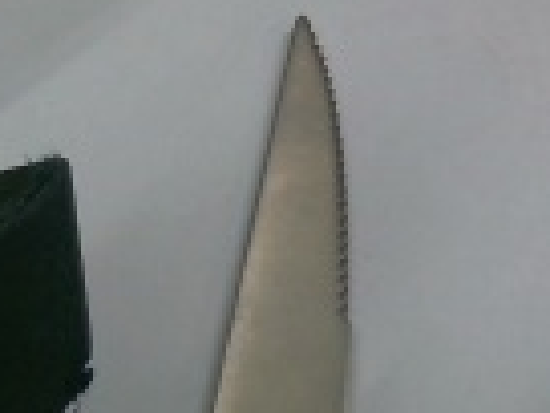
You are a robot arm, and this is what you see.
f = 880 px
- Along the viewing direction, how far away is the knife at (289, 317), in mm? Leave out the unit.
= 153
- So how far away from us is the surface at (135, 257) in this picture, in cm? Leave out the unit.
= 16
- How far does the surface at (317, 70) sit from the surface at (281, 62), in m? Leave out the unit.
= 0.01
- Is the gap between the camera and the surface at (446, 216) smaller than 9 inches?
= Yes.
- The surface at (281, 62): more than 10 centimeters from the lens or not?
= Yes.
